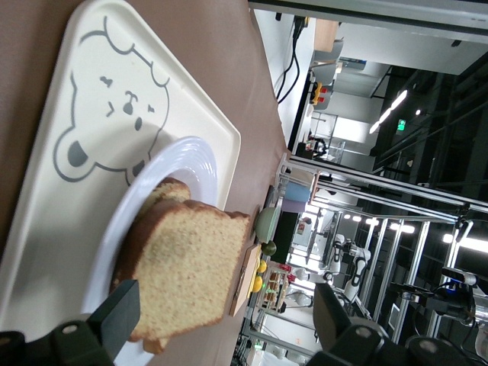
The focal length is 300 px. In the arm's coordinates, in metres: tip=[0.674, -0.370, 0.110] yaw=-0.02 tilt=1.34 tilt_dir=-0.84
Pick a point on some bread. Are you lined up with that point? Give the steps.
Bread: pixel (181, 249)
Going straight down, the gripper lands at: (105, 257)
Gap right in the image ≈ 0.035 m
Gap up in the image ≈ -0.039 m (measured in the arm's xy plane; from this camera angle, the point appears above the landing spot)
Image right, in the arm's axes = (cos(yaw), sin(yaw)) = (cos(-0.02), sin(-0.02)) = (1.000, -0.020)
Image up, in the arm's axes = (-sin(yaw), cos(yaw)) = (0.020, 1.000)
Move = gap right × image right + gap up × image up = 0.035 × (1.000, -0.020) + (-0.039) × (0.020, 1.000) = (0.034, -0.040) m
Goal = tip + move = (0.674, -0.370) + (0.034, -0.040) = (0.708, -0.410) m
Length of the move = √(0.034² + (-0.040)²) = 0.052 m
Lined up (within 0.02 m)? 0.052 ≥ 0.02, so no
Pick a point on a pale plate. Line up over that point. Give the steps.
Pale plate: pixel (187, 160)
Going straight down, the gripper lands at: (105, 257)
Gap right in the image ≈ 0.110 m
Gap up in the image ≈ -0.023 m (measured in the arm's xy plane; from this camera angle, the point appears above the landing spot)
Image right, in the arm's axes = (cos(yaw), sin(yaw)) = (cos(-0.02), sin(-0.02)) = (1.000, -0.020)
Image up, in the arm's axes = (-sin(yaw), cos(yaw)) = (0.020, 1.000)
Move = gap right × image right + gap up × image up = 0.110 × (1.000, -0.020) + (-0.023) × (0.020, 1.000) = (0.110, -0.025) m
Goal = tip + move = (0.674, -0.370) + (0.110, -0.025) = (0.784, -0.395) m
Length of the move = √(0.110² + (-0.025)²) = 0.113 m
Lined up before the move (within 0.02 m)? 0.113 ≥ 0.02, so no
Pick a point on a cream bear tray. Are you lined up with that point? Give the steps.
Cream bear tray: pixel (123, 101)
Going straight down, the gripper lands at: (105, 257)
Gap right in the image ≈ 0.093 m
Gap up in the image ≈ 0.045 m
Image right, in the arm's axes = (cos(yaw), sin(yaw)) = (cos(-0.02), sin(-0.02)) = (1.000, -0.020)
Image up, in the arm's axes = (-sin(yaw), cos(yaw)) = (0.020, 1.000)
Move = gap right × image right + gap up × image up = 0.093 × (1.000, -0.020) + 0.045 × (0.020, 1.000) = (0.094, 0.043) m
Goal = tip + move = (0.674, -0.370) + (0.094, 0.043) = (0.768, -0.327) m
Length of the move = √(0.094² + 0.043²) = 0.103 m
Lined up (within 0.02 m)? 0.103 ≥ 0.02, so no
